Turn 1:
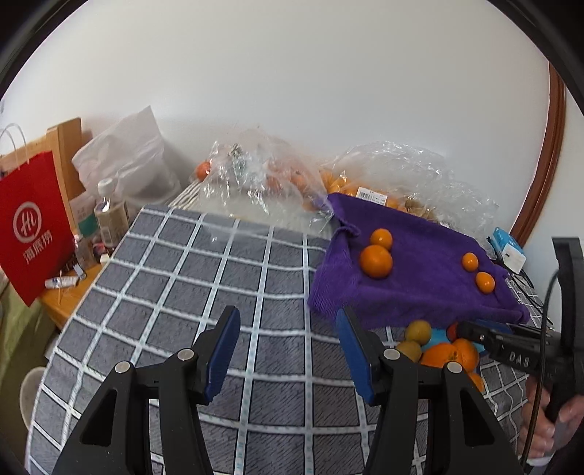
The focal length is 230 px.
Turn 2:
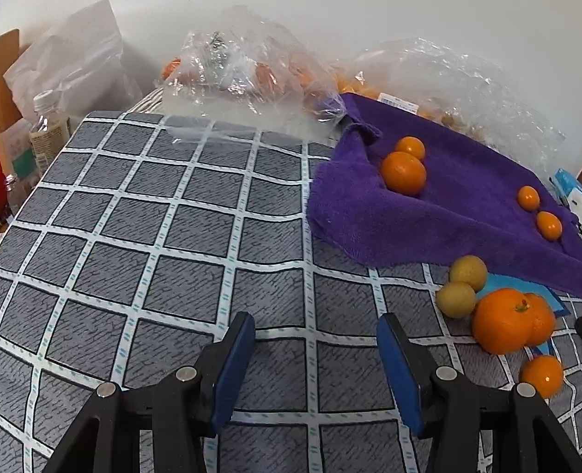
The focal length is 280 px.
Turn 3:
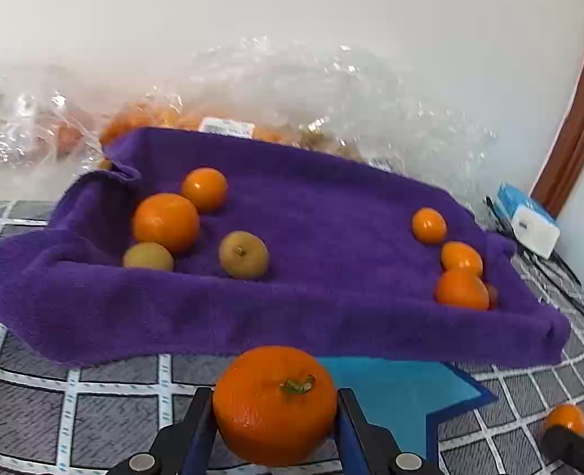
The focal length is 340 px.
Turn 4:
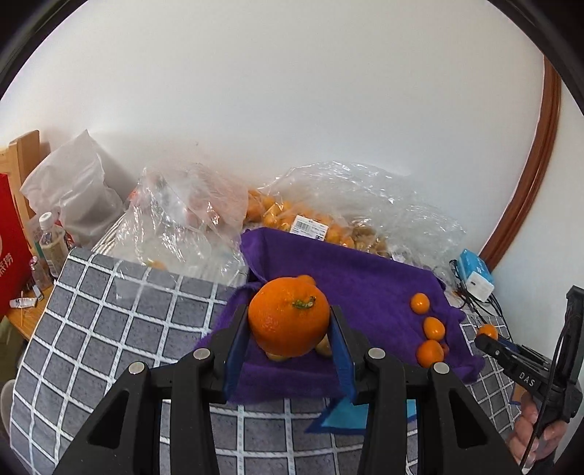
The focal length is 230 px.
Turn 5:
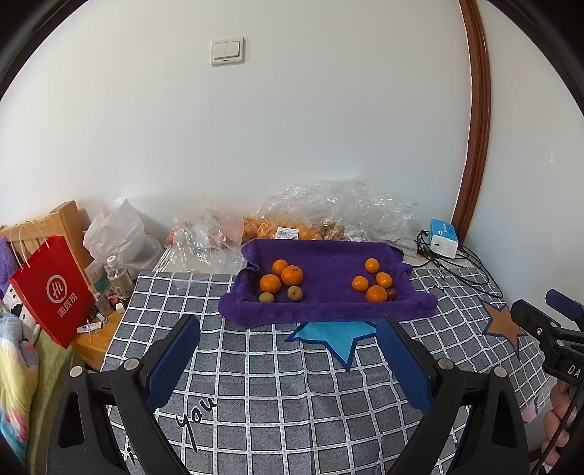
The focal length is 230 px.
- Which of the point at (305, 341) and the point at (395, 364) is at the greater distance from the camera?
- The point at (305, 341).
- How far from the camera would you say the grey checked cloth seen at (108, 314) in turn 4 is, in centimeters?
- 17.6 cm.
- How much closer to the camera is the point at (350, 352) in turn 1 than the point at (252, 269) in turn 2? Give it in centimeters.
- 6.0 cm.
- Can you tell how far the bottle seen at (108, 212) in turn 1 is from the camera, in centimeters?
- 26.3 cm.
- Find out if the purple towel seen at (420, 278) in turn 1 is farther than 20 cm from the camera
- Yes.
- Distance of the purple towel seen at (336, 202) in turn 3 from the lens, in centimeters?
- 31.5 cm.
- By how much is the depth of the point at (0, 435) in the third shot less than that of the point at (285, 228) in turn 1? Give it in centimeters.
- 20.3 cm.
